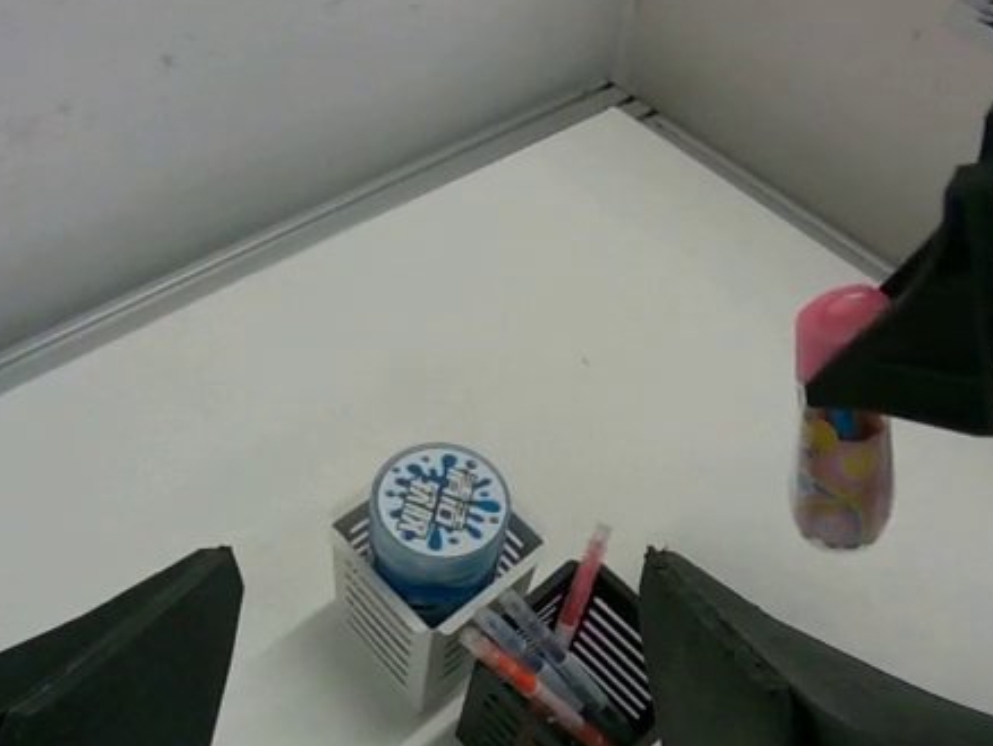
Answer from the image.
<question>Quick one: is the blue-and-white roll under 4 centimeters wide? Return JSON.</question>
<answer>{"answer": false}</answer>
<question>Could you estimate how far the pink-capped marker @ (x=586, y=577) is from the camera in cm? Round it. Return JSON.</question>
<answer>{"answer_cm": 42}</answer>
